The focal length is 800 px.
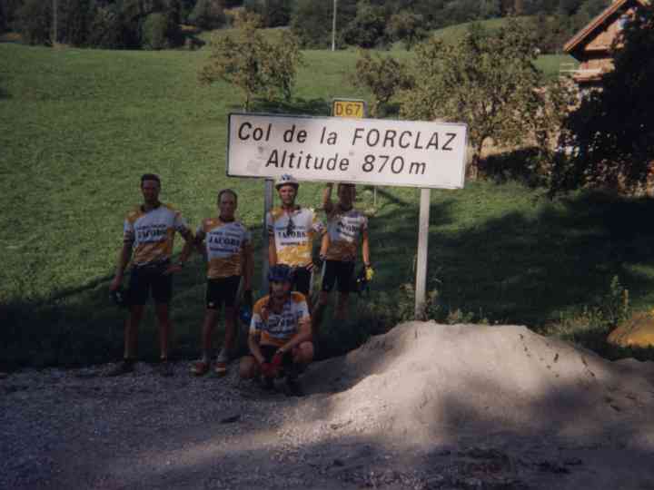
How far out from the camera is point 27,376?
6.99 m

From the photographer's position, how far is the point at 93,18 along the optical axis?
6931 centimetres

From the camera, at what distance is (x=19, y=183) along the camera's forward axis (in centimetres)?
2151

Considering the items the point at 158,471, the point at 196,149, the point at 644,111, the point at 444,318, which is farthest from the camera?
the point at 196,149

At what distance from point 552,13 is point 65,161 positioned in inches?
2444

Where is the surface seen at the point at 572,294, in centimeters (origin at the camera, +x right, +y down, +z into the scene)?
(387, 78, 1259)

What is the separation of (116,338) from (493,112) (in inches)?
637

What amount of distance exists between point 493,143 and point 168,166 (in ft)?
32.3

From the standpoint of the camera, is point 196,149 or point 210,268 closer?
point 210,268

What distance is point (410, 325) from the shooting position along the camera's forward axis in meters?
6.70

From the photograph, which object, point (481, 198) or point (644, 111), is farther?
point (481, 198)

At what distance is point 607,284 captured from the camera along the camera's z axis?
13502mm

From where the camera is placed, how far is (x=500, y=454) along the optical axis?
455 cm

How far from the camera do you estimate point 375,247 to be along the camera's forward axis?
50.0ft

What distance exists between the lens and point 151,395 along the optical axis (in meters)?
6.38

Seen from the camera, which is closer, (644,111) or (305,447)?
(305,447)

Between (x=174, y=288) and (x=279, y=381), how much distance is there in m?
5.86

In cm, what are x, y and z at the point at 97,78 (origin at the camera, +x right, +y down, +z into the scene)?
(-1163, -846, 4100)

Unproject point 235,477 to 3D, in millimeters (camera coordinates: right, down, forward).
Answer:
(-497, 1270, 4393)

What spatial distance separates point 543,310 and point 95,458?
785 centimetres

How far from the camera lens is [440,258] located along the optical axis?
14.7 m

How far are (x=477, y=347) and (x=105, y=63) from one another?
4289 centimetres

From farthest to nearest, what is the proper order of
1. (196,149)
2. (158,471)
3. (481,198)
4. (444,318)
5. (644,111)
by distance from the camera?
(196,149) > (481,198) > (644,111) > (444,318) > (158,471)
